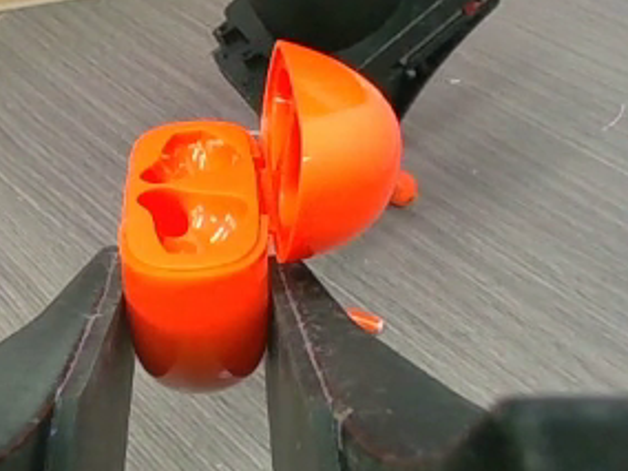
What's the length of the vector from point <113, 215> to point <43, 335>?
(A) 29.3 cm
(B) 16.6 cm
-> A
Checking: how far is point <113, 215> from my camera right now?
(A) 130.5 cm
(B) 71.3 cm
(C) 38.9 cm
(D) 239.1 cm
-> C
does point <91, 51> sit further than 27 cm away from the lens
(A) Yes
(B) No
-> A
